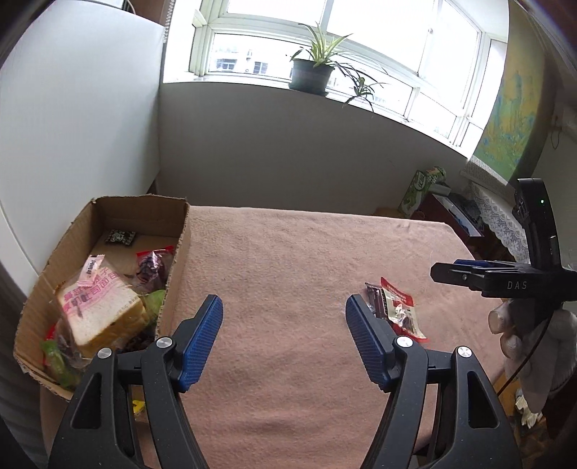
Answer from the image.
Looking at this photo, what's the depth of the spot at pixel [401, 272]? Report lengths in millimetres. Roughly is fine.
about 336 mm
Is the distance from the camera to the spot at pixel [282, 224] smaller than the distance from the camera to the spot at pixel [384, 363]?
no
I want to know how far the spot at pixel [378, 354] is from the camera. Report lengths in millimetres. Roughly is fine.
about 67 mm
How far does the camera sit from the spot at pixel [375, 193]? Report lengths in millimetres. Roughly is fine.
about 952 mm
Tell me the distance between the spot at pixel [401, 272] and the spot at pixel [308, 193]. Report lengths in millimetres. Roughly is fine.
about 608 mm
